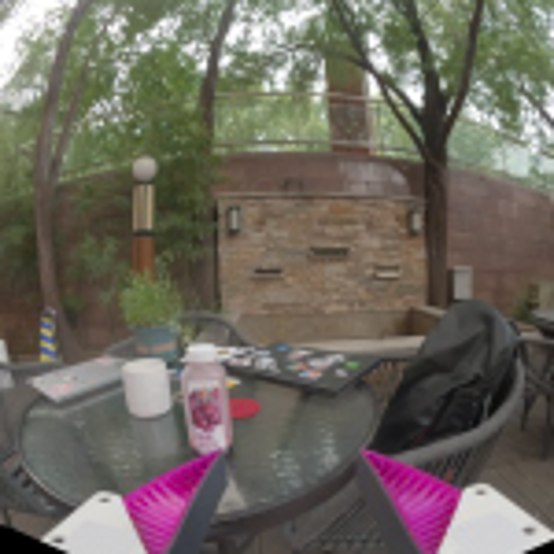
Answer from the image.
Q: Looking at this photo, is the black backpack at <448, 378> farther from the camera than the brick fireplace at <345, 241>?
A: No
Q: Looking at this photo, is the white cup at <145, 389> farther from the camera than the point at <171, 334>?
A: No
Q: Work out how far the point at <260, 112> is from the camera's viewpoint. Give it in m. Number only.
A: 3.248
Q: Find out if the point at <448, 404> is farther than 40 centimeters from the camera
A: Yes
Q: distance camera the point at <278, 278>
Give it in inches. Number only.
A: 135.6
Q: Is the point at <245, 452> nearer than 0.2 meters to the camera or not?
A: No
